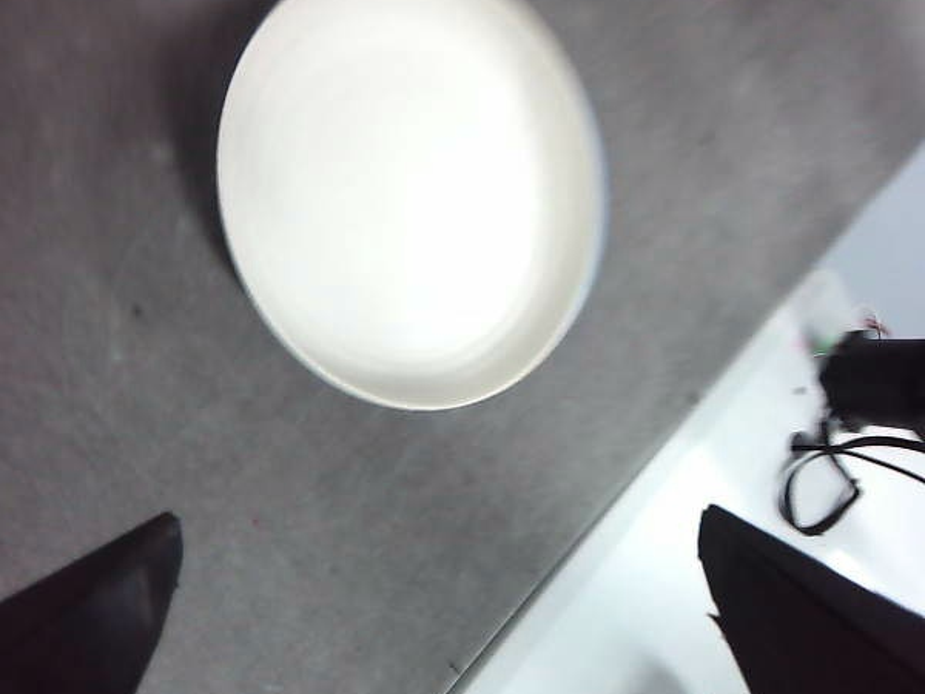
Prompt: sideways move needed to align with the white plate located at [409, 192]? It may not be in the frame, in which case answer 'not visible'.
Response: I'd say 0.7 in left.

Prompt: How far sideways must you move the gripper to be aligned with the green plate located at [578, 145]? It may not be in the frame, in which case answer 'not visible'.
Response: not visible

